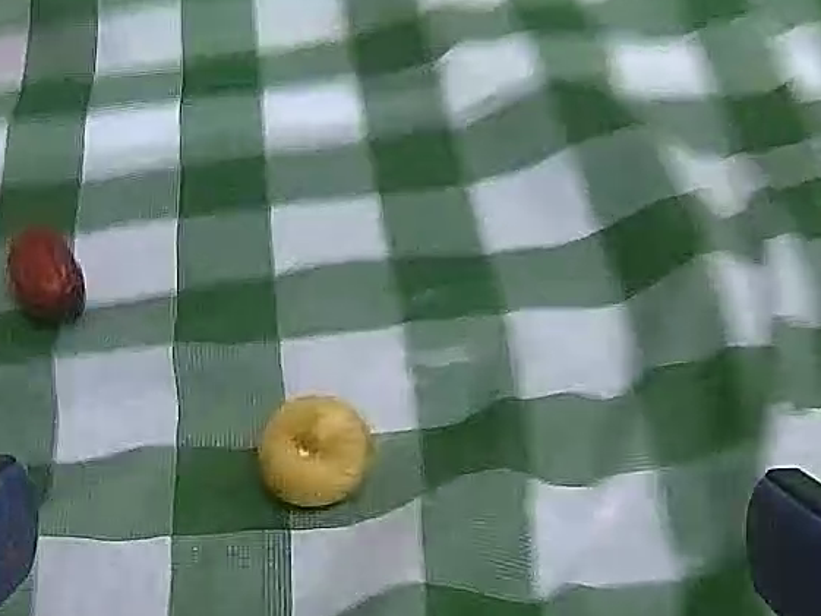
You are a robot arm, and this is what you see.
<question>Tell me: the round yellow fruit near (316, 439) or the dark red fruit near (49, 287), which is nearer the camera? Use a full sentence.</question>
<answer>Between the round yellow fruit near (316, 439) and the dark red fruit near (49, 287), the one that comes first in depth is the round yellow fruit.</answer>
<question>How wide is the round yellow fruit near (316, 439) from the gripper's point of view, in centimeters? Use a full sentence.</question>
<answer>To fit around the round yellow fruit near (316, 439), the fingers should spread 2.6 cm.</answer>
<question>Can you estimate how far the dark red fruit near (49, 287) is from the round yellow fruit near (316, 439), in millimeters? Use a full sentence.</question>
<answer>From the round yellow fruit near (316, 439) to the dark red fruit near (49, 287) it is 96 mm.</answer>
